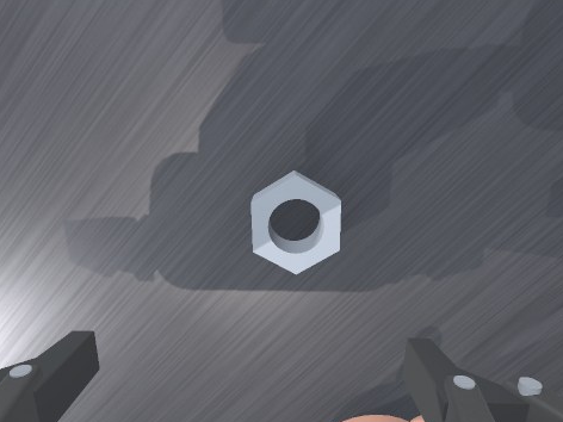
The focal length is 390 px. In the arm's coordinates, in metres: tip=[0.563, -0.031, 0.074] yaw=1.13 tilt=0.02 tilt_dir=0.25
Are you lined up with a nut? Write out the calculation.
Nut: at (305, 247)
Going straight down, the gripper lands at: (258, 289)
Offset right in the picture ~ 0.019 m
Offset up in the picture ~ 0.023 m
Picture right, in the arm's axes = (cos(yaw), sin(yaw)) = (cos(1.13), sin(1.13)) = (0.427, 0.904)
Picture up, in the arm's axes = (-sin(yaw), cos(yaw)) = (-0.904, 0.427)
Move = offset right * picture right + offset up * picture up = 0.019 * (0.427, 0.904) + 0.023 * (-0.904, 0.427) = (-0.013, 0.027) m
Goal = tip + move = (0.563, -0.031) + (-0.013, 0.027) = (0.550, -0.004) m
Length of the move = sqrt((-0.013)**2 + 0.027**2) = 0.030 m
Lined up (within 0.02 m)? 0.030 >= 0.02, so no
